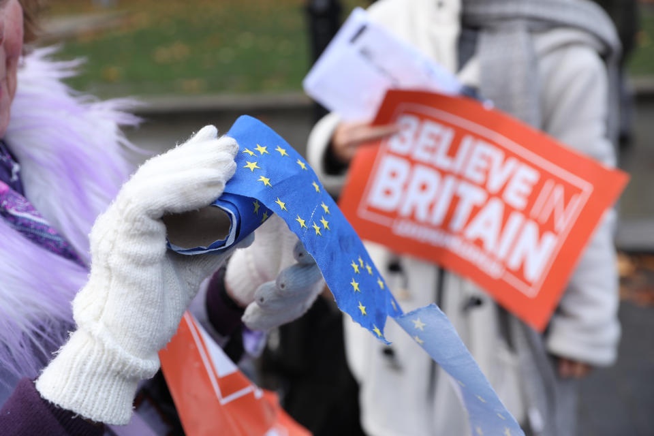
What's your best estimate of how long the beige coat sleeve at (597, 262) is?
0.48 meters

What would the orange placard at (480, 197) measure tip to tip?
0.36 meters

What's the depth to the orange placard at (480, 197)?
1.45 meters

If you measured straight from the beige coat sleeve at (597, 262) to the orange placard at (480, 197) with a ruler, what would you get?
0.22 meters

